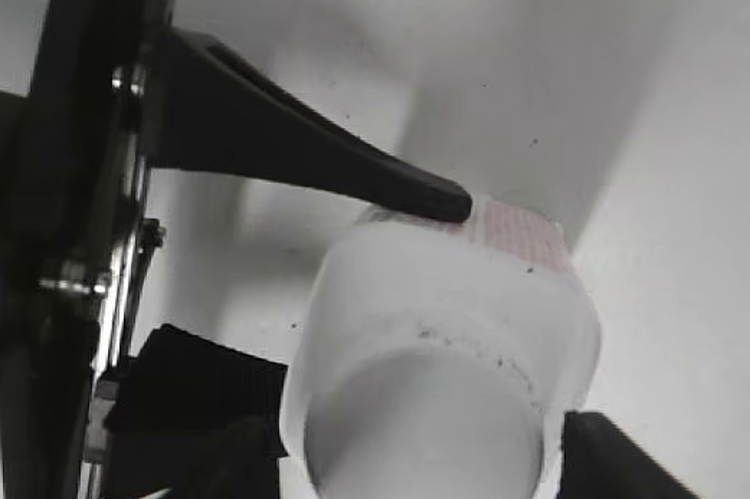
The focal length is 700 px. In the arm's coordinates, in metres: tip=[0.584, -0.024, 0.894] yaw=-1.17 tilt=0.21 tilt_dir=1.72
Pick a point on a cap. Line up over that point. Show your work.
Cap: at (422, 450)
Where the gripper would land: (421, 467)
Error right in the picture ~ 0.002 m
Error up in the picture ~ 0.009 m
Picture right, in the arm's axes = (cos(yaw), sin(yaw)) = (cos(-1.17), sin(-1.17)) = (0.390, -0.921)
Picture up, in the arm's axes = (-sin(yaw), cos(yaw)) = (0.921, 0.390)
Move = error right * picture right + error up * picture up = 0.002 * (0.390, -0.921) + 0.009 * (0.921, 0.390) = (0.009, 0.002) m
Target = tip + move = (0.584, -0.024) + (0.009, 0.002) = (0.593, -0.022) m
Distance to move = sqrt(0.009**2 + 0.002**2) = 0.009 m
Already lined up (within 0.02 m)? 0.009 < 0.02, so yes
